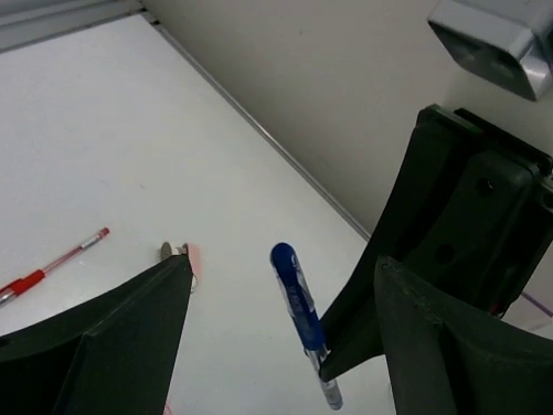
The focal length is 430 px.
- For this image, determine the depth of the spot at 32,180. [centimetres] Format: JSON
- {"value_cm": 45.4}
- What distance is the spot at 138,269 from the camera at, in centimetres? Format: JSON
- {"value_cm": 47.6}
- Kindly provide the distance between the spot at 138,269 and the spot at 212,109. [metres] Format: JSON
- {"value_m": 0.330}
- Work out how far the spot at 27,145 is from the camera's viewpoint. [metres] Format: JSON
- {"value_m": 0.470}
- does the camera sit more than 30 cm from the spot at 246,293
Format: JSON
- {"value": true}
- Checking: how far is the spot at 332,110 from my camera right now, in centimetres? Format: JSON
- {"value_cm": 79.8}
